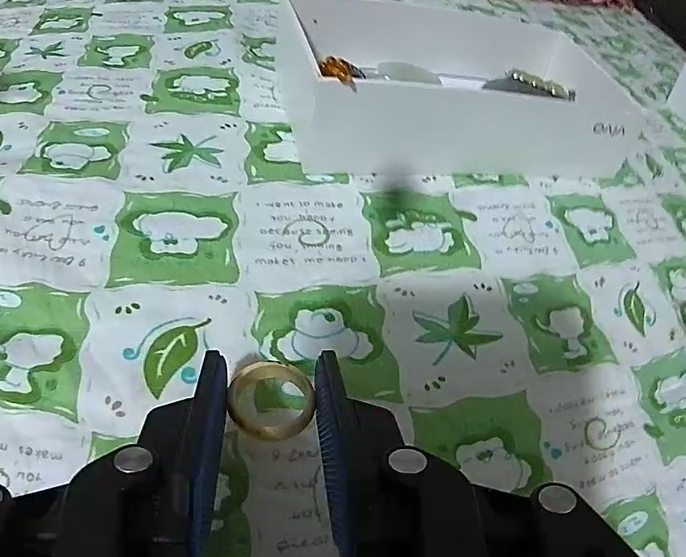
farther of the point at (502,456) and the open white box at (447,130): The open white box at (447,130)
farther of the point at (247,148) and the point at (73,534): The point at (247,148)
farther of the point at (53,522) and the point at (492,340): The point at (492,340)
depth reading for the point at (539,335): 17.3 cm
